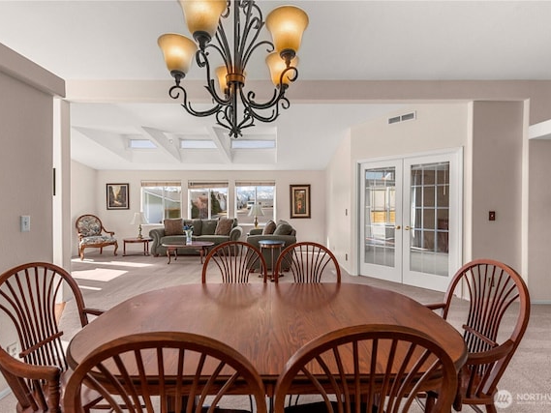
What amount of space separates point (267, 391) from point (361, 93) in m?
3.32

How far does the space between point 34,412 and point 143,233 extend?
741cm

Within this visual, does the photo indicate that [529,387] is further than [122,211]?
No

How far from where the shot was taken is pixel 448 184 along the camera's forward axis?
12.9ft

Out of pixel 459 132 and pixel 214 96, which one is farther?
pixel 459 132

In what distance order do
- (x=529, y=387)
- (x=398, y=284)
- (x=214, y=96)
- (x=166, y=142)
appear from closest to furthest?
(x=214, y=96), (x=529, y=387), (x=398, y=284), (x=166, y=142)

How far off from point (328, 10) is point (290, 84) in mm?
1254

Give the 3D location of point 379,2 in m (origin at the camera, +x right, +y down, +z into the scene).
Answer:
(0.74, -1.46, 2.11)

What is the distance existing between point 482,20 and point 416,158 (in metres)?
2.12

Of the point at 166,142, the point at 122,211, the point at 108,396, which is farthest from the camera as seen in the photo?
the point at 122,211

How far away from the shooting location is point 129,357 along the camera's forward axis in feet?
3.20

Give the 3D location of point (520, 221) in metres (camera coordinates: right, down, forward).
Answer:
(2.92, 0.18, 3.53)

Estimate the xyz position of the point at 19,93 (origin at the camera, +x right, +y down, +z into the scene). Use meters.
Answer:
(-1.79, -0.79, 2.04)

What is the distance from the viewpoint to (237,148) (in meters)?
7.53

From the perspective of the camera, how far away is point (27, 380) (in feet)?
4.35

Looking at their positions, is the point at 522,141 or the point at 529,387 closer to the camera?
the point at 529,387

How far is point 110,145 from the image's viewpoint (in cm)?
673

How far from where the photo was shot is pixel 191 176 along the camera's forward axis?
818 centimetres

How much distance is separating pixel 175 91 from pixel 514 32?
3299mm

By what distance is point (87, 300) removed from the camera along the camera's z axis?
3648 mm

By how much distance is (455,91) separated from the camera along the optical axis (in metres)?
3.42

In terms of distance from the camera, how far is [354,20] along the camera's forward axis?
2.32 m

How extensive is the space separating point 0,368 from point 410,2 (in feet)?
9.94
